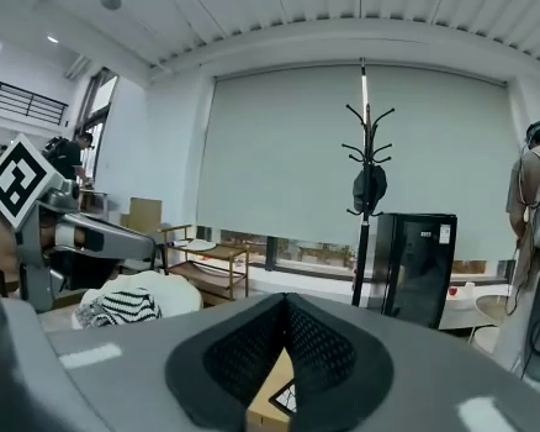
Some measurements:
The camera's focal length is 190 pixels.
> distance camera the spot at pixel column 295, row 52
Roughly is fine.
It's roughly 140 cm from the lens.
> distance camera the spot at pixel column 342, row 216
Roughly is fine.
It's roughly 145 cm from the lens.
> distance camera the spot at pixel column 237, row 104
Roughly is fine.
It's roughly 174 cm from the lens.
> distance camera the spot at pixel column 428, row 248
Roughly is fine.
It's roughly 77 cm from the lens.
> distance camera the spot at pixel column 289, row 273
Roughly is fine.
It's roughly 171 cm from the lens.
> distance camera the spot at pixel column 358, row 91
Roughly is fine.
It's roughly 133 cm from the lens.
